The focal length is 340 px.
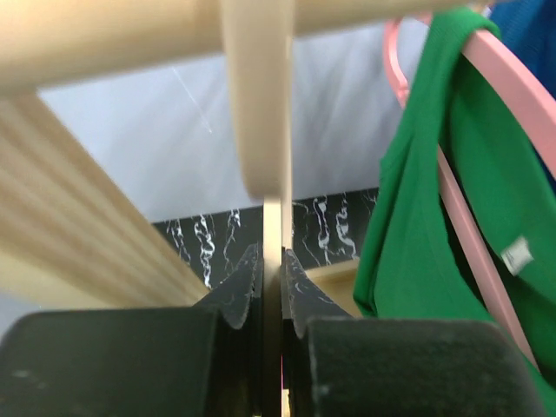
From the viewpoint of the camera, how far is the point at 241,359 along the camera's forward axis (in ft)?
0.167

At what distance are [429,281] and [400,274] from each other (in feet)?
0.209

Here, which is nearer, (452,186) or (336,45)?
(452,186)

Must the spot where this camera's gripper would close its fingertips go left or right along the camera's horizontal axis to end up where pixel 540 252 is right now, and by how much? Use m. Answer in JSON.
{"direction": "right", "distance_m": 0.129}

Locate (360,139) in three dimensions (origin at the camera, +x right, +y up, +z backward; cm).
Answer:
(12.9, 11.5, -53.9)

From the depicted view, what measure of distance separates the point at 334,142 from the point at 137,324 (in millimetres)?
526

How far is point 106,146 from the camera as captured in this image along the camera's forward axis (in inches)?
18.16

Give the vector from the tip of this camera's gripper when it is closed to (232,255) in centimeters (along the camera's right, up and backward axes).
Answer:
(-8.5, -6.2, -47.9)

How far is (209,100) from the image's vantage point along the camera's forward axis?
41.7 cm

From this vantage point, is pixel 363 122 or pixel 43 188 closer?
pixel 43 188

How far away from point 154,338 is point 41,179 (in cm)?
6.9

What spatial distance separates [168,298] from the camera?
0.506 ft

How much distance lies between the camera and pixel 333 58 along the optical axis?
1.287 feet

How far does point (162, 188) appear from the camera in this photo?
0.571m

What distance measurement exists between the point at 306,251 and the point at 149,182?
296 mm

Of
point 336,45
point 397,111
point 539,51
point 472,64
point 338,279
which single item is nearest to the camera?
point 472,64

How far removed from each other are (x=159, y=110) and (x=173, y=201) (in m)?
0.230

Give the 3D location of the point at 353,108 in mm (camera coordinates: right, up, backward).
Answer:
(103, 145, -473)

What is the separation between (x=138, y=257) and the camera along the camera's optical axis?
0.129 m

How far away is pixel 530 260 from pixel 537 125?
6.8cm

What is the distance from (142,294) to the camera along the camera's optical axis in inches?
5.07

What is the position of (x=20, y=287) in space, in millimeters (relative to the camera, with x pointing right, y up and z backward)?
(-64, -19, -83)

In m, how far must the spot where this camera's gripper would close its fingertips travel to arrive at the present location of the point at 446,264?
0.144

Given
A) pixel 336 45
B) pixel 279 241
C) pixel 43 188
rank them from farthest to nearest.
pixel 336 45 → pixel 279 241 → pixel 43 188

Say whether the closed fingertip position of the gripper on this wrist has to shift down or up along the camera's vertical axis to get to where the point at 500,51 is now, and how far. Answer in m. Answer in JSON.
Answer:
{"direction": "up", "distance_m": 0.099}

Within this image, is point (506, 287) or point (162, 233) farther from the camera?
point (162, 233)

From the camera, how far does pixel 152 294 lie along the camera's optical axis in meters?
0.137
